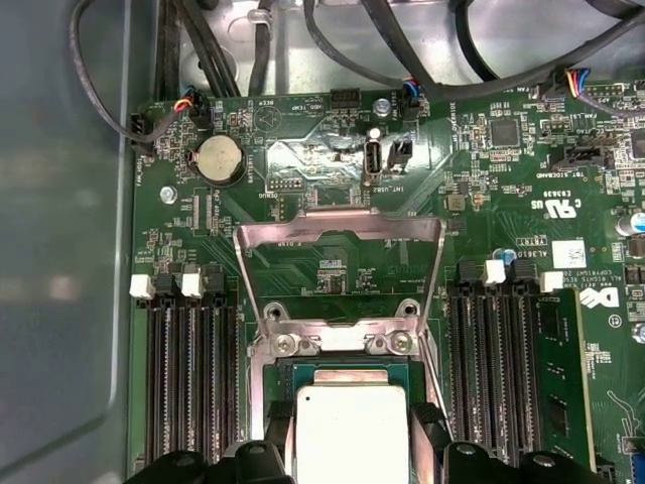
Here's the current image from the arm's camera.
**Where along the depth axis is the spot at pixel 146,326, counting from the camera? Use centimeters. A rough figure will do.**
17 cm

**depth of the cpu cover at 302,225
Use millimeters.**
113 mm

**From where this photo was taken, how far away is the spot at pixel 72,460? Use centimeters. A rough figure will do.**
13 cm

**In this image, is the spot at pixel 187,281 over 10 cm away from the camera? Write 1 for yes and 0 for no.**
1

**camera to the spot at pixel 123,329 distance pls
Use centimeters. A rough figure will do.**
17 cm

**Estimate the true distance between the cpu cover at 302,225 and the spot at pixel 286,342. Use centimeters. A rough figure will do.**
6 cm

